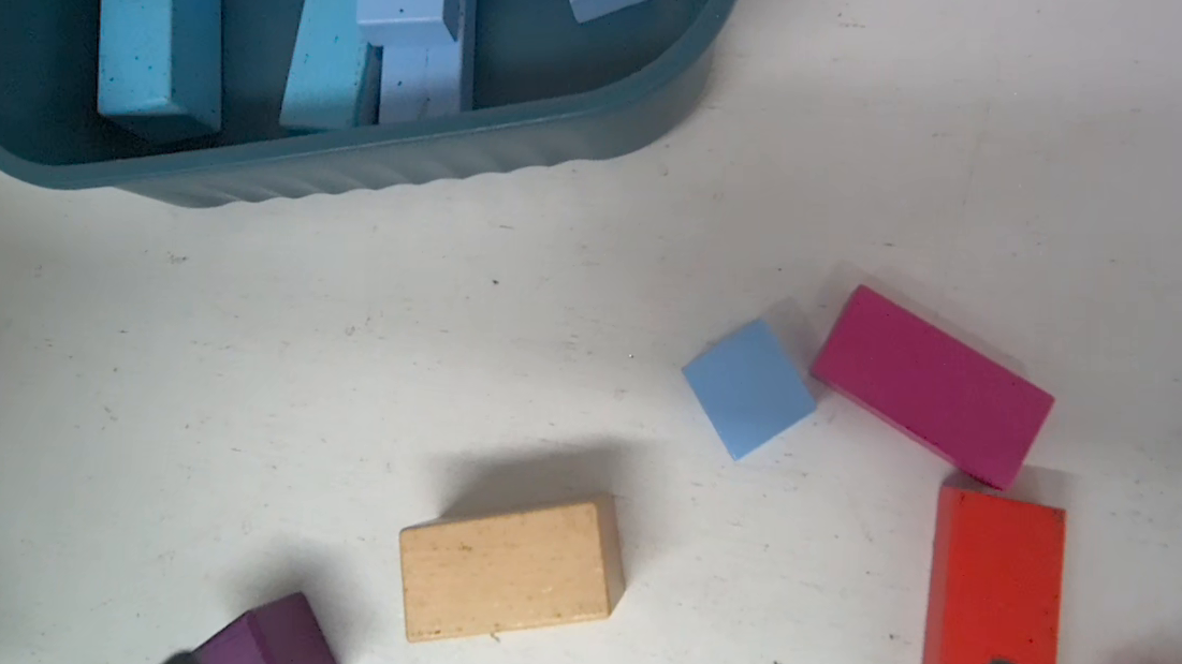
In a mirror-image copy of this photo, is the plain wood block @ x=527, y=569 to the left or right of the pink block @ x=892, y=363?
Right
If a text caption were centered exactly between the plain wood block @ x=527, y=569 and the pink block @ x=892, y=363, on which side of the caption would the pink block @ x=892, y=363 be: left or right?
Right
